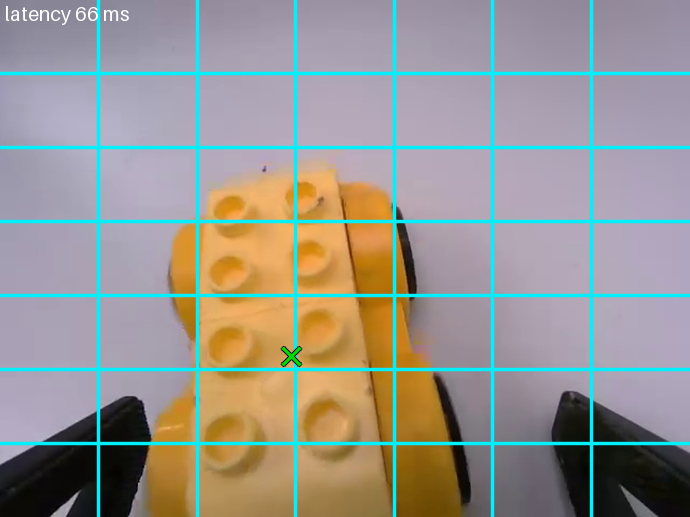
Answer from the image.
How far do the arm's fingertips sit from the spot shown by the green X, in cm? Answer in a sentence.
The straight-line distance between the gripper tips and the spot shown by the green X is 2.8 cm.
